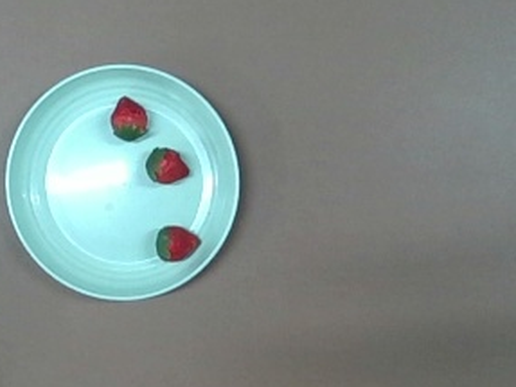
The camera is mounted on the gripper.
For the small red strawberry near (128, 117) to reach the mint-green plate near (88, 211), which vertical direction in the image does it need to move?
down
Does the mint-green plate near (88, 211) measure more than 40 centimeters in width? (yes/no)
no
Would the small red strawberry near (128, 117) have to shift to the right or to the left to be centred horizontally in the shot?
right
